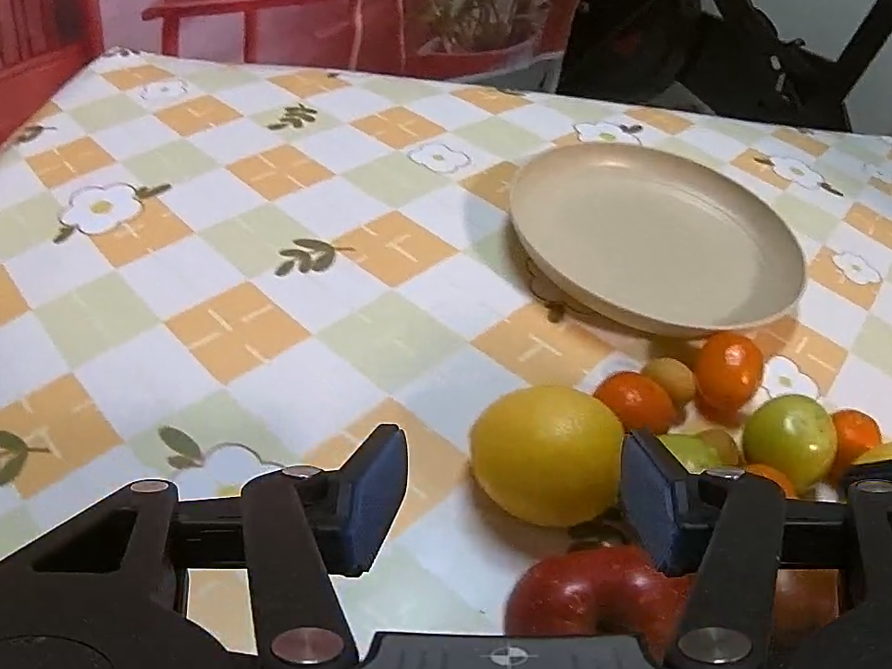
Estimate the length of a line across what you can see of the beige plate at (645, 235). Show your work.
Real span ≈ 19.2 cm
Edge pixels: (511, 194), (802, 290)
Span in the image = √((802 - 511)² + (290 - 194)²) = 306 px
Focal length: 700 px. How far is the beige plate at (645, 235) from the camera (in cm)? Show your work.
Depth = focal length × real span / span in the image = 700 × 19.2 / 306 = 43.9 cm
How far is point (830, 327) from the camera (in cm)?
41.4
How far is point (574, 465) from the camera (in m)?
0.249
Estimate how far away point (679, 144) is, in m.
0.582
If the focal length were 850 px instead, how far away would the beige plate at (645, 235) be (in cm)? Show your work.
Depth = focal length × real span / span in the image = 850 × 19.2 / 306 = 53.3 cm
